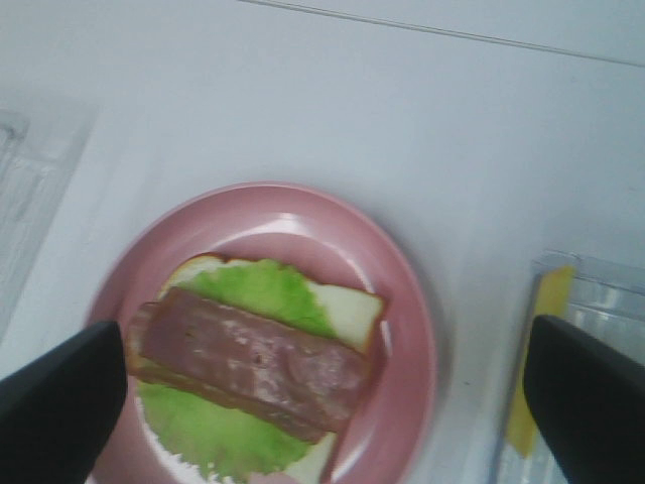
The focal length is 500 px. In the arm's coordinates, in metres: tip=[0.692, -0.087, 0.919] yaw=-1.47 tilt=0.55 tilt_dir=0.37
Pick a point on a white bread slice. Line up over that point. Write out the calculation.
White bread slice: pixel (355, 310)
Where the gripper would land: (364, 327)
Gap right in the image ~ -0.005 m
Gap up in the image ~ 0.010 m
Image right, in the arm's axes = (cos(yaw), sin(yaw)) = (cos(-1.47), sin(-1.47)) = (0.101, -0.995)
Image up, in the arm's axes = (-sin(yaw), cos(yaw)) = (0.995, 0.101)
Move = gap right * image right + gap up * image up = -0.005 * (0.101, -0.995) + 0.010 * (0.995, 0.101) = (0.009, 0.006) m
New position = tip + move = (0.692, -0.087) + (0.009, 0.006) = (0.701, -0.081) m
Length of the move = sqrt(0.009**2 + 0.006**2) = 0.011 m
Lined up already (within 0.02 m)? 0.011 < 0.02, so yes
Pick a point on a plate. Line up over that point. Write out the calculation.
Plate: pixel (292, 224)
Where the gripper would land: (364, 327)
Gap right in the image ~ -0.046 m
Gap up in the image ~ 0.063 m
Image right, in the arm's axes = (cos(yaw), sin(yaw)) = (cos(-1.47), sin(-1.47)) = (0.101, -0.995)
Image up, in the arm's axes = (-sin(yaw), cos(yaw)) = (0.995, 0.101)
Move = gap right * image right + gap up * image up = -0.046 * (0.101, -0.995) + 0.063 * (0.995, 0.101) = (0.058, 0.052) m
New position = tip + move = (0.692, -0.087) + (0.058, 0.052) = (0.750, -0.035) m
Length of the move = sqrt(0.058**2 + 0.052**2) = 0.078 m
Lined up already (within 0.02 m)? 0.078 >= 0.02, so no
